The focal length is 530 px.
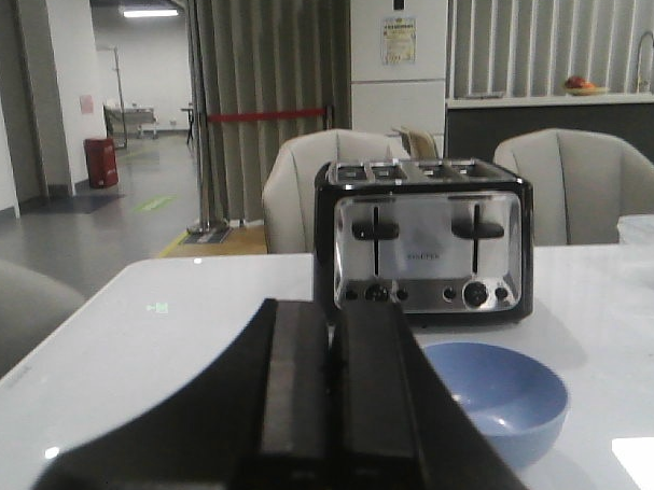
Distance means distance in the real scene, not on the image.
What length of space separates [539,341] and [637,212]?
1017 millimetres

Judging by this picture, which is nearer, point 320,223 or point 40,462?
point 40,462

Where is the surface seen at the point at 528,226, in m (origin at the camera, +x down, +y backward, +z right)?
(-0.022, -0.617, 0.235)

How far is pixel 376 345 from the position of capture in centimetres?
9.8

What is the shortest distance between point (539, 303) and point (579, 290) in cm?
8.6

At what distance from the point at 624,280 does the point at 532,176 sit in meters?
0.721

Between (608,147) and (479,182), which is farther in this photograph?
(608,147)

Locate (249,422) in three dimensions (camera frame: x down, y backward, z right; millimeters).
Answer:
(24, -74, -11)

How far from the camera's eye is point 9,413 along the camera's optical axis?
0.502 metres

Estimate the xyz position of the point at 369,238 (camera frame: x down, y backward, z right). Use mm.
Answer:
(-7, -598, 48)

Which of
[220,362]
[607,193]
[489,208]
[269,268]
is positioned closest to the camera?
[220,362]

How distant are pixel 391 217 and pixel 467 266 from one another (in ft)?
0.356

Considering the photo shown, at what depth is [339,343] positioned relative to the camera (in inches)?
4.00

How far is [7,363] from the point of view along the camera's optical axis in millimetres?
643

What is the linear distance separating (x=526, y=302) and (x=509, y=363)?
7.17 inches

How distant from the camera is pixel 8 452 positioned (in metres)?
0.448

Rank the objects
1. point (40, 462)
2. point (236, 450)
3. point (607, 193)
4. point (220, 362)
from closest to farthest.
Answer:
point (236, 450)
point (220, 362)
point (40, 462)
point (607, 193)

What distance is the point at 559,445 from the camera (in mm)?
436

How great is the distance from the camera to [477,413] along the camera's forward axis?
0.465 metres

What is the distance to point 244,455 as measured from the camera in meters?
0.067

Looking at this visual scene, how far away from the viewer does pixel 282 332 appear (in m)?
0.102

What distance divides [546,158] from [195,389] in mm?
1561

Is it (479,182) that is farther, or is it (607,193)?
(607,193)
